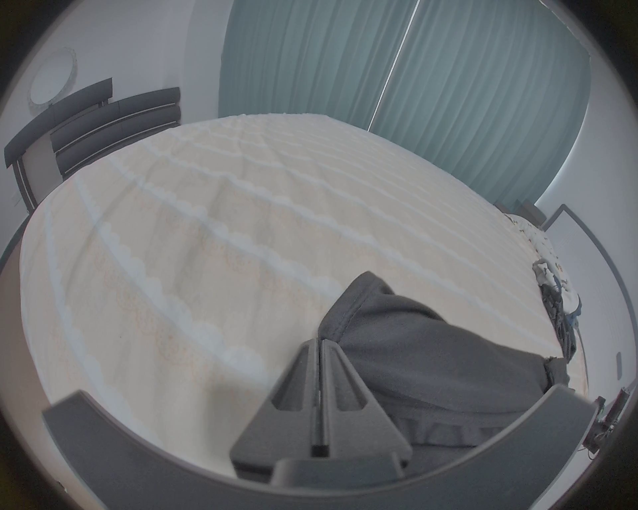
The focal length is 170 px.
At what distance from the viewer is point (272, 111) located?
51.31 inches

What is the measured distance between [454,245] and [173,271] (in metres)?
0.369

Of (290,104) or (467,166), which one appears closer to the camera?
(467,166)

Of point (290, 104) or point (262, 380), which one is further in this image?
point (290, 104)

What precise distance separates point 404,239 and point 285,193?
161 millimetres

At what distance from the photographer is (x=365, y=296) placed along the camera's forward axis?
12.3cm

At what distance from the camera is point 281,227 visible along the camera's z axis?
165 millimetres

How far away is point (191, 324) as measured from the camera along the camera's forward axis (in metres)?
0.090

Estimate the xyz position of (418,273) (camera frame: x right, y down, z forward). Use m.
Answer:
(0.111, 0.021, 0.175)

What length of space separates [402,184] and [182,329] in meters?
0.439

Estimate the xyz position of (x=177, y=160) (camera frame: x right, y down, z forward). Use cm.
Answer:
(-22.4, -15.0, 20.6)

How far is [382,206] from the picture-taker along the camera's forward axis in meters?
0.251

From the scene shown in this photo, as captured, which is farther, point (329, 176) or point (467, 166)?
point (467, 166)

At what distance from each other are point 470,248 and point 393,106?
4.456ft

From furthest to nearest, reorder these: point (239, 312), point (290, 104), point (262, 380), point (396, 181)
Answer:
point (290, 104), point (396, 181), point (239, 312), point (262, 380)

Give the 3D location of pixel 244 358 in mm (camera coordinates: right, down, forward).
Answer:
(-44, 62, 89)

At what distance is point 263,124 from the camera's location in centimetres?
44.2

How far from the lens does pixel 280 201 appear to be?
0.192 m

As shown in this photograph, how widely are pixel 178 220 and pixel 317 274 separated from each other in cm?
14.0

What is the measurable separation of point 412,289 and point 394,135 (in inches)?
58.46

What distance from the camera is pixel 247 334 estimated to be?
0.099 metres

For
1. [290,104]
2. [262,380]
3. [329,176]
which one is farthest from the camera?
[290,104]

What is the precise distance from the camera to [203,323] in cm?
9.3
